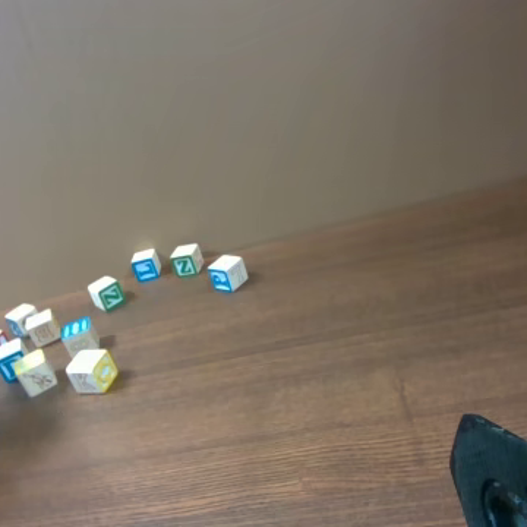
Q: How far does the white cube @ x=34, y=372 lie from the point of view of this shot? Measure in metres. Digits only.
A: 0.460
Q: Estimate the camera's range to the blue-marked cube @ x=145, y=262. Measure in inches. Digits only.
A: 24.4
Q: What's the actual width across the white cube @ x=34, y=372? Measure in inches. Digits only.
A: 1.3
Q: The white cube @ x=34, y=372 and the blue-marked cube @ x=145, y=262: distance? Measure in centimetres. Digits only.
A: 20.9
